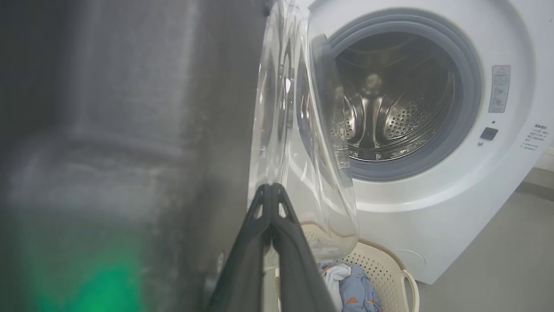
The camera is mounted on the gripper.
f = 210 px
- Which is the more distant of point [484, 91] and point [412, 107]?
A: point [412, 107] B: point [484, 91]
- A
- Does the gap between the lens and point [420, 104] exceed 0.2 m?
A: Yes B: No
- A
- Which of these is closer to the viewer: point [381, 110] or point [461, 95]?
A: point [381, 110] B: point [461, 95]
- B
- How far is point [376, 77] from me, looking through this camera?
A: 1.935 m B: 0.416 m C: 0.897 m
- B
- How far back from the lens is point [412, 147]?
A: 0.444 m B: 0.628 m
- A
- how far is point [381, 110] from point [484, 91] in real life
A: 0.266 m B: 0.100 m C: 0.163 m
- C
